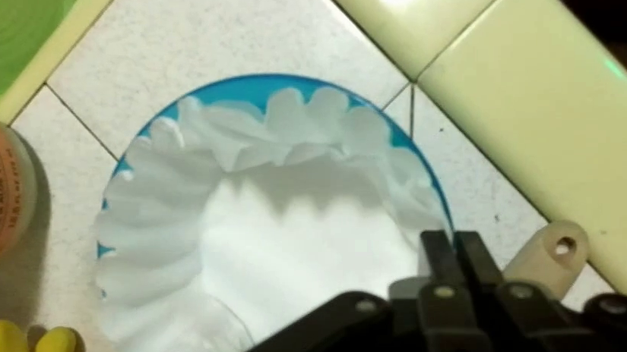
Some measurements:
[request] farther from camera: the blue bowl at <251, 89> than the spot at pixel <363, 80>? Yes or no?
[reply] No.
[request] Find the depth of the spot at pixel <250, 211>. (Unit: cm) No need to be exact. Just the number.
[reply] 20
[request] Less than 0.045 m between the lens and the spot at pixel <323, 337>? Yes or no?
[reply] No.
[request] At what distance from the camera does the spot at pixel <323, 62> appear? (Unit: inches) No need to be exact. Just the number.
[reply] 8
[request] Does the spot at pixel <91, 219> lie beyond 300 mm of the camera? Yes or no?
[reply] No.
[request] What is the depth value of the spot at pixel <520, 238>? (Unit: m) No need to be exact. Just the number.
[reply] 0.20
